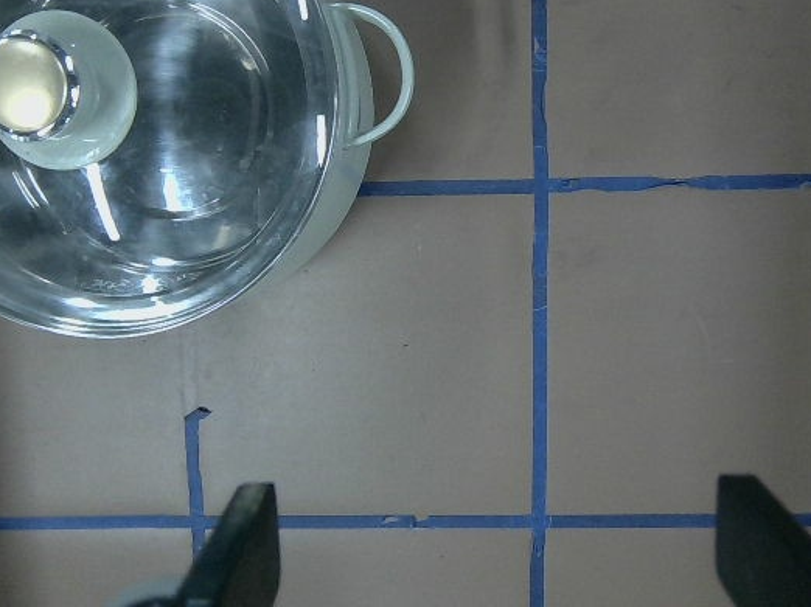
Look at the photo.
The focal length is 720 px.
the lid @ x=204, y=159 sideways correction - 136 mm left
the lid @ x=204, y=159 depth - 378 mm
